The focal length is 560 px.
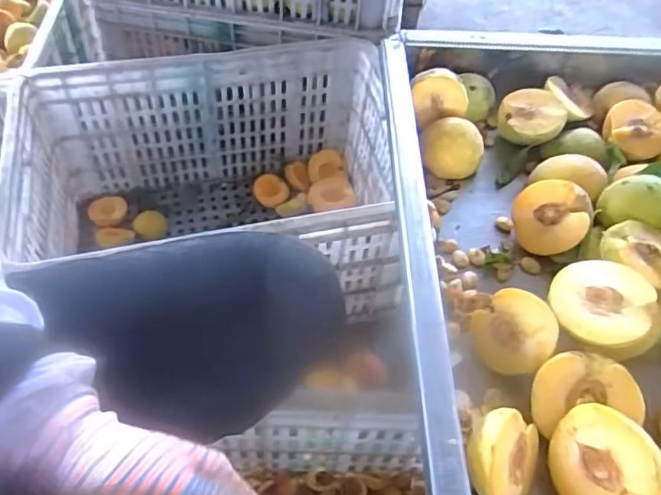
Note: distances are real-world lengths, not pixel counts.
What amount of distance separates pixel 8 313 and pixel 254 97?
0.677 m

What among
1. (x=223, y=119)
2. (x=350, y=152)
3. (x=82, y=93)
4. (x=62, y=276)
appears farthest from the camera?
(x=350, y=152)

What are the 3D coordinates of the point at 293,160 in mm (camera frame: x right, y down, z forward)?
(-70, -162, 1042)

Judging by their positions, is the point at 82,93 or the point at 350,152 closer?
the point at 82,93

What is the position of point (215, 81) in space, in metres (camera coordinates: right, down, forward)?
(-0.178, -0.255, 0.858)

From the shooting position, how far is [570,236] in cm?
46.4

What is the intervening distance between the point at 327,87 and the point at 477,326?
0.618 metres

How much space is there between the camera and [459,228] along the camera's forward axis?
498mm

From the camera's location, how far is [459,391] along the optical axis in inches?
15.77

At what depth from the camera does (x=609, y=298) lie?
15.48 inches

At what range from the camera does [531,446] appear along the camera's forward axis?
1.171ft

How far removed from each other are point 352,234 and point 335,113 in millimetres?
354

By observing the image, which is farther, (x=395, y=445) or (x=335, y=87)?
(x=335, y=87)

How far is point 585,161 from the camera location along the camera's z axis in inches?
19.52

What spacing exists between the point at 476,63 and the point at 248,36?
1.571ft

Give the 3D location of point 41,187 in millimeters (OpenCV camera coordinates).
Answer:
(-413, -86, 783)

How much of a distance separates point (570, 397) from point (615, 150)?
0.273 meters

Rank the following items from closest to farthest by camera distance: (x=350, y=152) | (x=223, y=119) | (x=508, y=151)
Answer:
(x=508, y=151)
(x=223, y=119)
(x=350, y=152)

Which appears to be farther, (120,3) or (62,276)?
(120,3)

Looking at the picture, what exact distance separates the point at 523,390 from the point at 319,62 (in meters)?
0.648

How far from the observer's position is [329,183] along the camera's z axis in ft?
3.290

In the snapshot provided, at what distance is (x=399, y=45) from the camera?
1.827 feet

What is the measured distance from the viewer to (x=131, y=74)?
0.815 m
